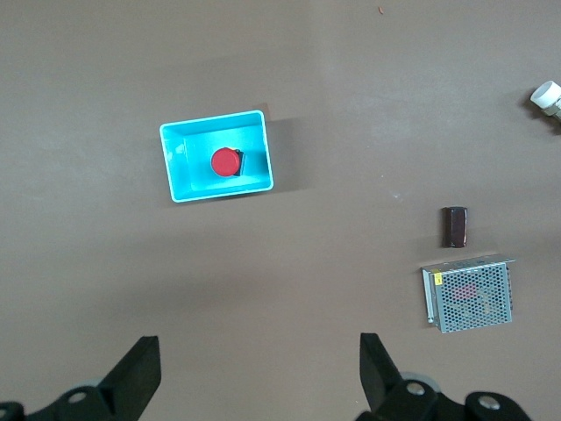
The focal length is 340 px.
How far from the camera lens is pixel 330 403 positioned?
58.7 centimetres

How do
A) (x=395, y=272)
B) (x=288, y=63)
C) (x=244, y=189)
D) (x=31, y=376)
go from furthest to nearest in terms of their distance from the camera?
(x=31, y=376) > (x=395, y=272) > (x=288, y=63) > (x=244, y=189)

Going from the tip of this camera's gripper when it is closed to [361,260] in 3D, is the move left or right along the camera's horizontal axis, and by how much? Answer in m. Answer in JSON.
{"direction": "right", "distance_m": 0.137}

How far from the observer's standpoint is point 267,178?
1.753ft

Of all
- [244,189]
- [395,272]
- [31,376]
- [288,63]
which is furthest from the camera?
[31,376]

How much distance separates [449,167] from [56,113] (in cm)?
62.3

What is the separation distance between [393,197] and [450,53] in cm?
22.9

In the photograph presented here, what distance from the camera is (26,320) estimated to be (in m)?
0.581

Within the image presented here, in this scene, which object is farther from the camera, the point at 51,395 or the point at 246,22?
the point at 51,395

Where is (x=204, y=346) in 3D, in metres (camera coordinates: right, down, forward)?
(-0.134, 0.227, 0.579)

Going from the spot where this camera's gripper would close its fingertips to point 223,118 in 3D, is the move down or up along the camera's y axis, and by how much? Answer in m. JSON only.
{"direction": "up", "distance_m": 0.193}

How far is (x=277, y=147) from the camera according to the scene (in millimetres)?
530

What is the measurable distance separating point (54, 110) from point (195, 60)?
0.237m

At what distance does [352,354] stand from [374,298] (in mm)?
105

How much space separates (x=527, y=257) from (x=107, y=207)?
68.4 cm

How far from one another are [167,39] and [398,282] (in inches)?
20.70

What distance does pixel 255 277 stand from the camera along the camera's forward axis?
55.9 cm

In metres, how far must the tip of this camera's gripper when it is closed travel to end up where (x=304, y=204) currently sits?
0.387

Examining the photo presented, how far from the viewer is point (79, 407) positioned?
98 millimetres

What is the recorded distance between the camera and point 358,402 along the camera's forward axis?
0.585m

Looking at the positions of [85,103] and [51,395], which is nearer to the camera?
[85,103]

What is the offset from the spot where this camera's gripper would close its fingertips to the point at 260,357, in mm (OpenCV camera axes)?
(-28, 182, 414)

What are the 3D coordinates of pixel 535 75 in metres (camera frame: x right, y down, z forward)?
(0.377, -0.207, 0.504)

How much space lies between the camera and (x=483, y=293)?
0.514 m

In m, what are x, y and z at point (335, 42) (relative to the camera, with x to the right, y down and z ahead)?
(0.078, -0.257, 0.506)

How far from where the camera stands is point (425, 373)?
22.60 inches
